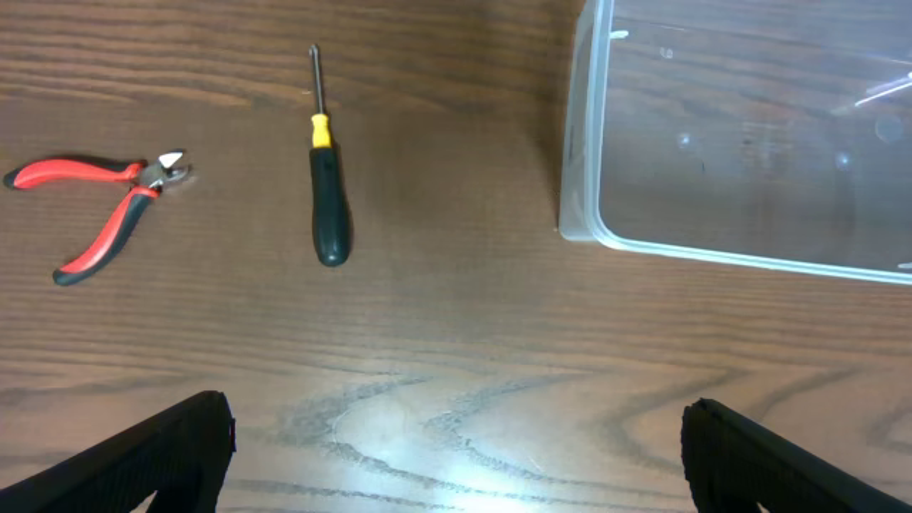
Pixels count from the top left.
Q: I need to line up with the container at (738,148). How far sideways? Tell me briefly.
A: Close to 20.2 centimeters right.
Q: What is the remaining forward travel for the fingers to reach the container? Tell me briefly.
A: About 26.1 centimeters along the axis.
